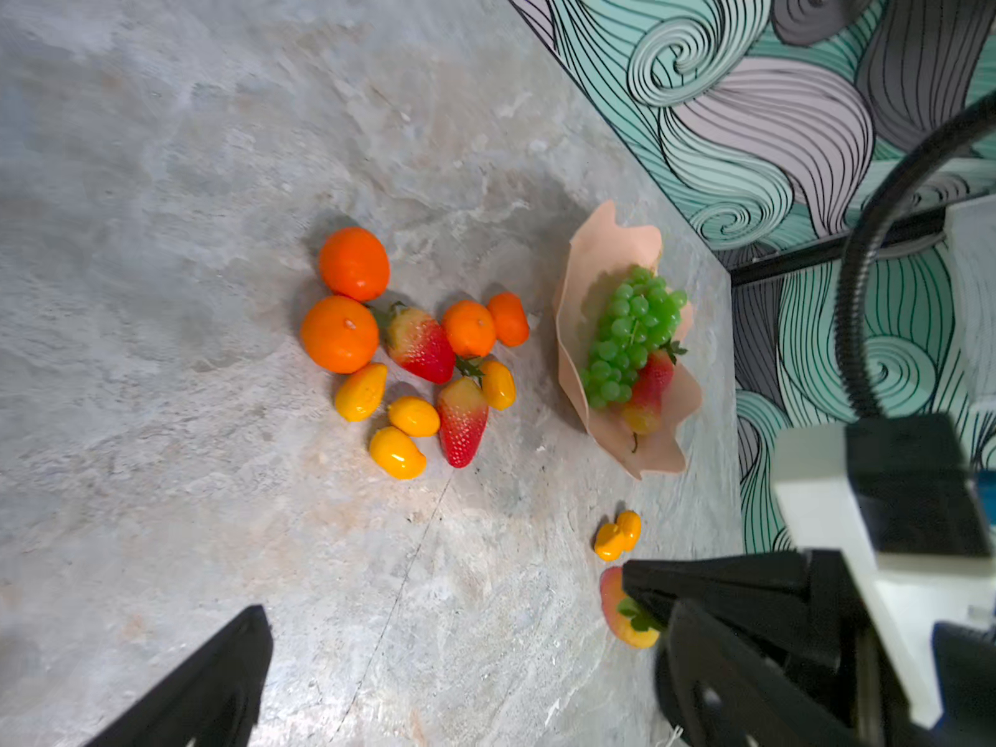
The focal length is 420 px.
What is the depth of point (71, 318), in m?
0.184
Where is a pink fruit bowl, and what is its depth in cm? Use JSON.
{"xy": [607, 250], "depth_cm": 43.3}
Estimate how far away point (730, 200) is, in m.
0.711
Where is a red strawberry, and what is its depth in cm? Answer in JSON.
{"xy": [462, 408], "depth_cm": 29.2}
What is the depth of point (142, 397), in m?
0.197
